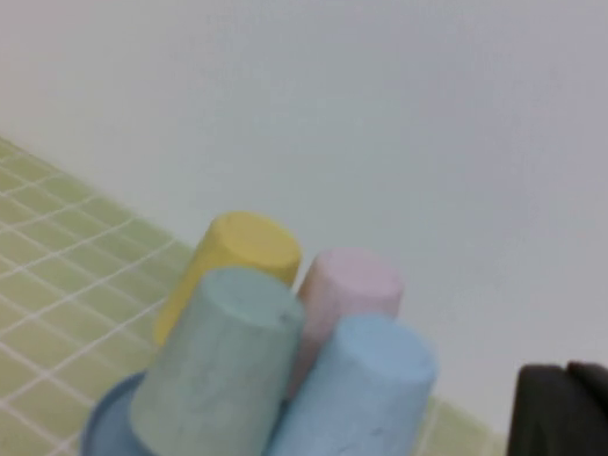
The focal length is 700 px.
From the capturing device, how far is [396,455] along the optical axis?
0.36 m

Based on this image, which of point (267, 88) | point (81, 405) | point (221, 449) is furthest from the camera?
point (267, 88)

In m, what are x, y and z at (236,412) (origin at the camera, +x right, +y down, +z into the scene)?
(-0.034, 0.092, 0.349)

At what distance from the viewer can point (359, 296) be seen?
0.40m

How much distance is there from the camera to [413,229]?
598 millimetres

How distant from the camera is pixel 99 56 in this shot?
67.3 centimetres

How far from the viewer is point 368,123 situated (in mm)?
585

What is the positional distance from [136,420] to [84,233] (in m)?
0.31

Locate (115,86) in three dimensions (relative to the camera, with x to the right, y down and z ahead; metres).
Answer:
(-0.183, -0.138, 0.677)

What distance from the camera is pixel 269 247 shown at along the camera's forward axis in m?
0.41

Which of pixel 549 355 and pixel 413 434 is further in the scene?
pixel 549 355

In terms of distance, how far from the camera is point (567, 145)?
52.9cm

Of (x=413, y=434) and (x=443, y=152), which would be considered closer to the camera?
(x=413, y=434)

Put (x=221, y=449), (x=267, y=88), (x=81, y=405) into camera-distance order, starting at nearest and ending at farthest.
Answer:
(x=221, y=449) → (x=81, y=405) → (x=267, y=88)

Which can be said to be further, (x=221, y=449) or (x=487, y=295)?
(x=487, y=295)

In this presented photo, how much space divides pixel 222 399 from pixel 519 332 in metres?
0.33

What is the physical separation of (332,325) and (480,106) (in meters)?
0.24

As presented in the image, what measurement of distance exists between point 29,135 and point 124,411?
1.295 feet

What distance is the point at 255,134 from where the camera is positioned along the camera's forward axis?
0.63 m

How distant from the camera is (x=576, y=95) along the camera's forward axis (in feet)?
1.70

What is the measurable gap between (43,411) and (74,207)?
0.27m

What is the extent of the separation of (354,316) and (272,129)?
0.952ft

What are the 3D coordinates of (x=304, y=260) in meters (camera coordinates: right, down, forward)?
(0.001, 0.030, 0.645)
